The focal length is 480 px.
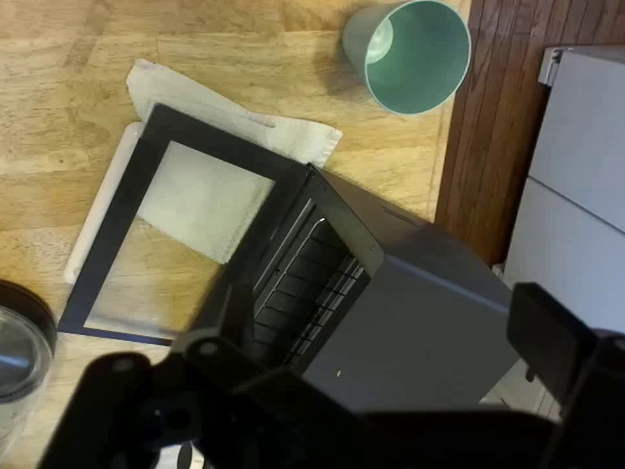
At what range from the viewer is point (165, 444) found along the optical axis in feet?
0.370

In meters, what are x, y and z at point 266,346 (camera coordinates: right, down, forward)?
(-0.063, 0.153, 0.646)

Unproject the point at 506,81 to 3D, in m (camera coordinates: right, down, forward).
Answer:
(0.569, -0.449, 1.431)

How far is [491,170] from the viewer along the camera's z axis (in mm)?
1572

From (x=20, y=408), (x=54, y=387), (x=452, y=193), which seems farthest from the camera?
(x=452, y=193)

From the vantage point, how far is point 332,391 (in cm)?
45.1

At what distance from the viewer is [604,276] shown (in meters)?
1.303

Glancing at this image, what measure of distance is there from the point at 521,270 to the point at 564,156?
43.1 centimetres

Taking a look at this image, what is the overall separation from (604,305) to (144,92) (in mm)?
1314

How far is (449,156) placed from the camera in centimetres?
151.3

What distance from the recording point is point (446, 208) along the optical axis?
5.284 feet

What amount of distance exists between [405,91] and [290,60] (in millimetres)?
125

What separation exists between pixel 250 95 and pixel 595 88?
113.9 cm

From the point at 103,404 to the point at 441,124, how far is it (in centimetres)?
53.4

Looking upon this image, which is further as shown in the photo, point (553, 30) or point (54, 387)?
point (553, 30)

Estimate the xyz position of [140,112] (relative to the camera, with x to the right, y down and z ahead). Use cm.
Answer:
(-17.0, -12.1, 46.8)

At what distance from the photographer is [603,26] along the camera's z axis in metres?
1.411

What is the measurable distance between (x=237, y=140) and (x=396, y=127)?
0.193 metres

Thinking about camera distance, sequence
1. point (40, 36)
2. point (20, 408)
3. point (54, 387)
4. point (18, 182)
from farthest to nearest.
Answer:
point (54, 387), point (20, 408), point (18, 182), point (40, 36)

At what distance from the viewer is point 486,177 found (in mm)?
1583

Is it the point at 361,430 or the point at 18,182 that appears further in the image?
the point at 18,182

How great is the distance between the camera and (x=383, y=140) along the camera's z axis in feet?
1.827

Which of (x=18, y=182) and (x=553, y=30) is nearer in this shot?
(x=18, y=182)
